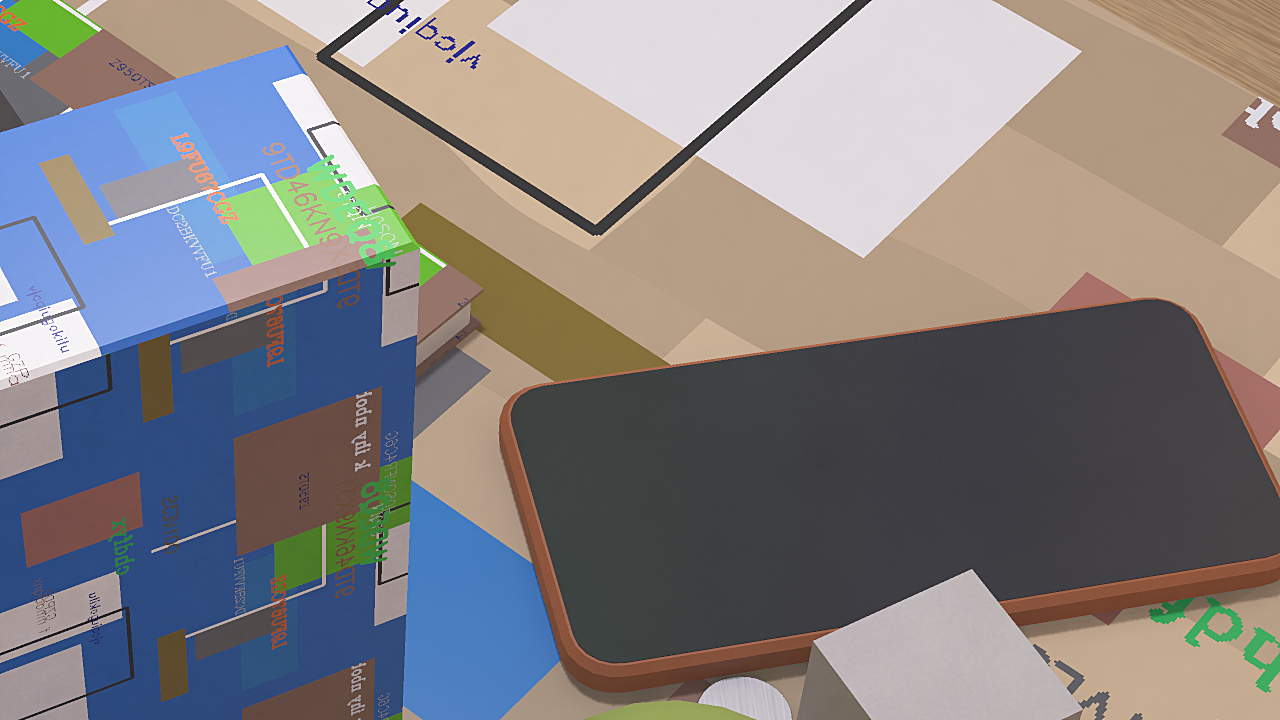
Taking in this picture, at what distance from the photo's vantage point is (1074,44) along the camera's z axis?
70.0 cm

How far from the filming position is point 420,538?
59.5cm

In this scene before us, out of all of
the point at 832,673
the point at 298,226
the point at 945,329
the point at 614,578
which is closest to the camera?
the point at 298,226

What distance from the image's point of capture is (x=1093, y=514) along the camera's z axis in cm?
60.1

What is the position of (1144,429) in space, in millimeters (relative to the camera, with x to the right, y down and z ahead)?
(100, 14, 616)

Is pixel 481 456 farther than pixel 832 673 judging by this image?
Yes

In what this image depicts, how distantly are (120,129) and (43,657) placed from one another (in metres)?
0.072

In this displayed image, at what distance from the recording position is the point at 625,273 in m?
0.644

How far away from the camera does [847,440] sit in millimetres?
608

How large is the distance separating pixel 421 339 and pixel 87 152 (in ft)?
0.723

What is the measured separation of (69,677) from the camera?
419 millimetres

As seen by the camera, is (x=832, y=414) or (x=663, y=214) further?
(x=663, y=214)

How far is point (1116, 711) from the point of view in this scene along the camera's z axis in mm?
582

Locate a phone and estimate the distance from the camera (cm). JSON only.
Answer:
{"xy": [885, 487], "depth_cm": 60.1}

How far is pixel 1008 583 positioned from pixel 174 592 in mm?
217

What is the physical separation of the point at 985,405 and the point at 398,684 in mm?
191

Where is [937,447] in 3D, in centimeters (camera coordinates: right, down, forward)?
(5.8, 1.7, 60.9)

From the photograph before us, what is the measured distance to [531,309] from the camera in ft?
2.084
